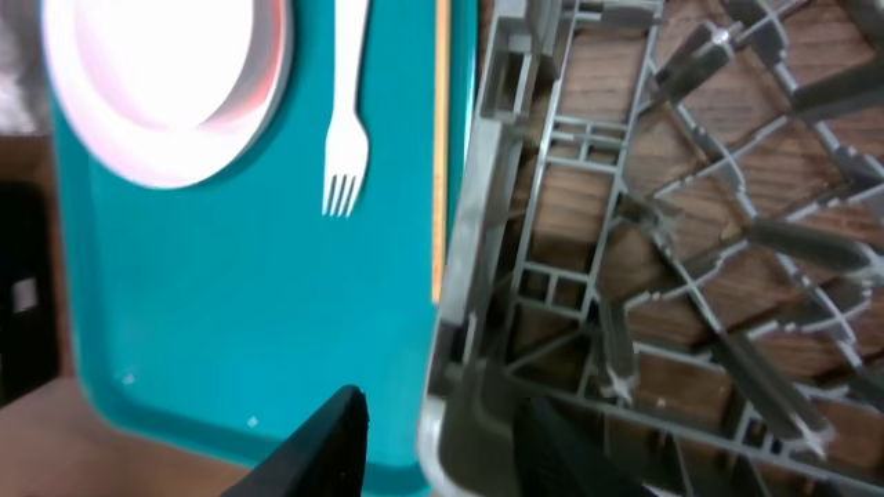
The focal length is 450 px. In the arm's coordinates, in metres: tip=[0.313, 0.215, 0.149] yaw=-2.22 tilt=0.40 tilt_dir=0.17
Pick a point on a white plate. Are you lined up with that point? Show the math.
White plate: at (160, 158)
Where the gripper would land: (521, 273)
Offset right in the picture ≈ -0.240 m
Offset up in the picture ≈ 0.059 m
Picture right, in the arm's axes = (cos(yaw), sin(yaw)) = (cos(-2.22), sin(-2.22)) = (-0.605, -0.797)
Picture up, in the arm's axes = (-sin(yaw), cos(yaw)) = (0.797, -0.605)
Move = offset right * picture right + offset up * picture up = -0.240 * (-0.605, -0.797) + 0.059 * (0.797, -0.605) = (0.192, 0.156) m
Goal = tip + move = (0.313, 0.215) + (0.192, 0.156) = (0.505, 0.371) m
Distance to move = sqrt(0.192^2 + 0.156^2) = 0.247 m
Lined up (within 0.02 m)? 0.247 >= 0.02, so no
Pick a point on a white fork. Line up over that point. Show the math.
White fork: at (346, 138)
Where the gripper would land: (521, 273)
Offset right in the picture ≈ -0.100 m
Offset up in the picture ≈ 0.069 m
Picture right, in the arm's axes = (cos(yaw), sin(yaw)) = (cos(-2.22), sin(-2.22)) = (-0.605, -0.797)
Picture up, in the arm's axes = (-sin(yaw), cos(yaw)) = (0.797, -0.605)
Move = offset right * picture right + offset up * picture up = -0.100 * (-0.605, -0.797) + 0.069 * (0.797, -0.605) = (0.115, 0.038) m
Goal = tip + move = (0.313, 0.215) + (0.115, 0.038) = (0.428, 0.253) m
Distance to move = sqrt(0.115^2 + 0.038^2) = 0.121 m
Lined up before the move (within 0.02 m)? 0.121 >= 0.02, so no
